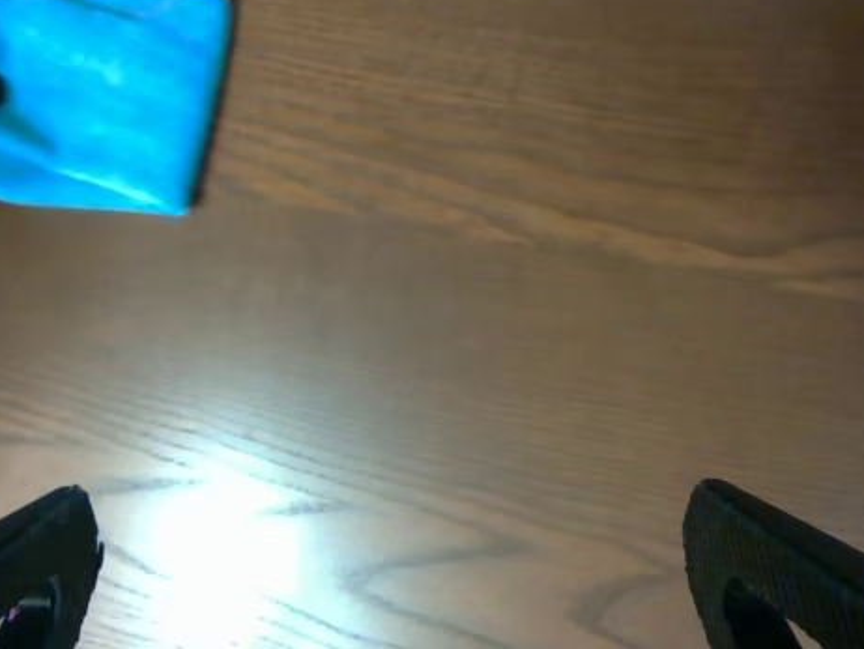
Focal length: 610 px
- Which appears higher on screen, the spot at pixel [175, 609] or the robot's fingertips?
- The robot's fingertips
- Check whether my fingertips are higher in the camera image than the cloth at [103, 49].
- No
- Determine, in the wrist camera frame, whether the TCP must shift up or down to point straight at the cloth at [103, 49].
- Up
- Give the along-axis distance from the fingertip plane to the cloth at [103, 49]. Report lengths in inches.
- 13.2 inches
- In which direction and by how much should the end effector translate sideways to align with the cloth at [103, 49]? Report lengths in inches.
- Left: 6.8 inches
